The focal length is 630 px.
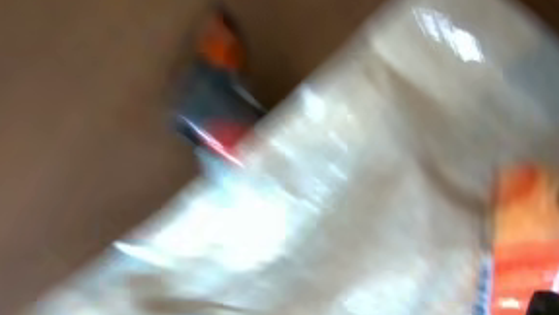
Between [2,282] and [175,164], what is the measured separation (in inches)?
4.10

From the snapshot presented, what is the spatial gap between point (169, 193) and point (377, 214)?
3.81 inches

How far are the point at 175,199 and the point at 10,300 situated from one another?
0.314 ft

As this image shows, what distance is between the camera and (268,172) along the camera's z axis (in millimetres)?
293

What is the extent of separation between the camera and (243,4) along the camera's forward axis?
319 mm

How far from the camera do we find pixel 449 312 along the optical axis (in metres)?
0.266

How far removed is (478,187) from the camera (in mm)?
276

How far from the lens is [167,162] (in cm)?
30.5

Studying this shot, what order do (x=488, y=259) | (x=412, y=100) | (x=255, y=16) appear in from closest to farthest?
(x=488, y=259)
(x=412, y=100)
(x=255, y=16)

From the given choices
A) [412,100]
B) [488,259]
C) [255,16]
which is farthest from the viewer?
[255,16]

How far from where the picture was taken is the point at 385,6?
0.305 metres

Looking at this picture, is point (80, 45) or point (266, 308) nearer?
point (266, 308)

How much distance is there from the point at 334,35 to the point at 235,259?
0.115 meters

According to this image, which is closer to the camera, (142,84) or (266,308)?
(266,308)

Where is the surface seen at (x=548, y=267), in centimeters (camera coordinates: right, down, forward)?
(10.2, 4.1, 25.8)

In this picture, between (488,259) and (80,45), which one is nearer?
(488,259)

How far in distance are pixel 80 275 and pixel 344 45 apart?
167 millimetres

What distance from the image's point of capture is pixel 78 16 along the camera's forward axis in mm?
337

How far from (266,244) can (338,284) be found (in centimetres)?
3.5

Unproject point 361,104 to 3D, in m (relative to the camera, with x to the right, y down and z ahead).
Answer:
(0.037, -0.025, 0.293)

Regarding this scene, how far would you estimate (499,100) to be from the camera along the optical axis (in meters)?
0.282

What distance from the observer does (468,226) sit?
0.897ft

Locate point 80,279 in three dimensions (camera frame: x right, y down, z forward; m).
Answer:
(-0.095, 0.057, 0.299)
